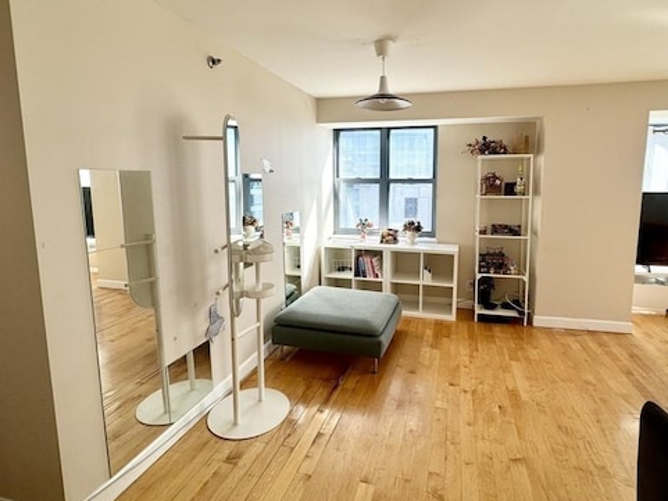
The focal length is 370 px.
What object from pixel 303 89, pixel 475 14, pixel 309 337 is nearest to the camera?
pixel 475 14

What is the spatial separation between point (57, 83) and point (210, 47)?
3.47 feet

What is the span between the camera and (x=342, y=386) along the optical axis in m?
2.73

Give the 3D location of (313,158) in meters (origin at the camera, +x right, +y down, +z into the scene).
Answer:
(-0.20, -1.00, 3.91)

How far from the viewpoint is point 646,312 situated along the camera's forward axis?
12.4ft

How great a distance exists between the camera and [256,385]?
2.82m

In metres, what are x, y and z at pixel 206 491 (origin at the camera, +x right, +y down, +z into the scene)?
(-0.58, 1.13, 1.91)

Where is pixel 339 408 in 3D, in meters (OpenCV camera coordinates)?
(0.06, 1.01, 2.47)

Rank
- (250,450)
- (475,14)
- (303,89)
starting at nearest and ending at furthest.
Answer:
(475,14), (250,450), (303,89)

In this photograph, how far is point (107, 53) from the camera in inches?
66.5

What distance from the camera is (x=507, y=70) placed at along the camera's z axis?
2719 millimetres

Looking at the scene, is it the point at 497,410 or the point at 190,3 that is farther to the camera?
the point at 497,410

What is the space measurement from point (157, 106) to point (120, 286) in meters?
0.93

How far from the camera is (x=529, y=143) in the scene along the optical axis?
144 inches

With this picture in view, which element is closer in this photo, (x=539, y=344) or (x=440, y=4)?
(x=440, y=4)

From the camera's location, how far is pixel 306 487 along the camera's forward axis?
188 centimetres

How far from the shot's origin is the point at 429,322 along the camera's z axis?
3.84 metres

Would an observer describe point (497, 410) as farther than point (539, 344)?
No

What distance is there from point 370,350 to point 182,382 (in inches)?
48.9

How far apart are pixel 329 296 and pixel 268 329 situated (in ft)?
1.94

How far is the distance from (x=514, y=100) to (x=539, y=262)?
5.29 ft

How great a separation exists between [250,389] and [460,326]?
2108 mm

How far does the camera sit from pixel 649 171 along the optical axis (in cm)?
374
